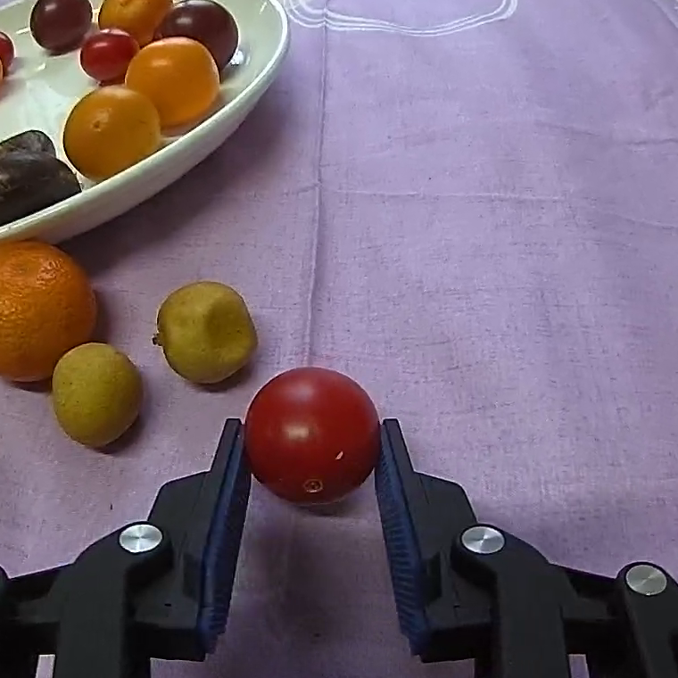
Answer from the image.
If a vertical line is drawn on the image halfway between the fruit at pixel (25, 303) and the round red cherry tomato at pixel (312, 428), is the round red cherry tomato at pixel (312, 428) to its left or right? right
Is the list [the round red cherry tomato at pixel (312, 428), the fruit at pixel (25, 303)] already sorted by image x from largest to smallest, with x growing rightward? yes
